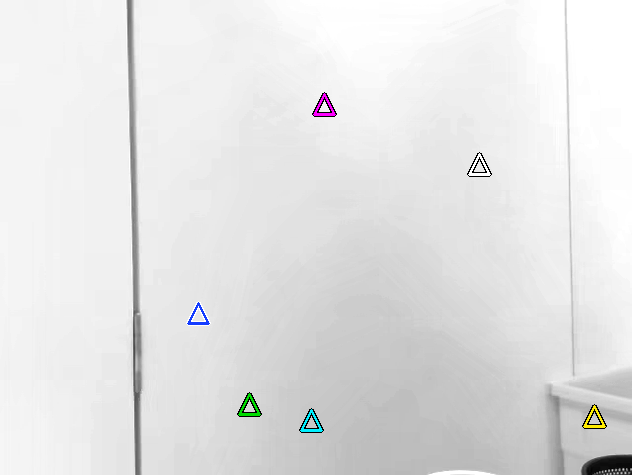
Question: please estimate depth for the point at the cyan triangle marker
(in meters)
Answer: I'd say 0.412 meters.

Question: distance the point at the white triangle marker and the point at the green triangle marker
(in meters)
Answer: Best guess: 0.265 meters.

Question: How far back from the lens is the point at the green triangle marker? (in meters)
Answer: About 0.388 meters from the camera.

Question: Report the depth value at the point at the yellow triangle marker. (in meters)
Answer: Close to 0.502 meters.

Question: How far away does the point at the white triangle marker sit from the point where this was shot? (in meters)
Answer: I'd estimate 0.493 meters.

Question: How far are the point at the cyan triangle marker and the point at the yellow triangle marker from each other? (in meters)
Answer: That's roughly 0.251 meters.

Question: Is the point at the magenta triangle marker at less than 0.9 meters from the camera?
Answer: Yes

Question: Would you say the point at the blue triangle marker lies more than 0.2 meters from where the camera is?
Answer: Yes

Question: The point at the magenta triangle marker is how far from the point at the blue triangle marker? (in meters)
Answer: Looks like 0.166 meters.

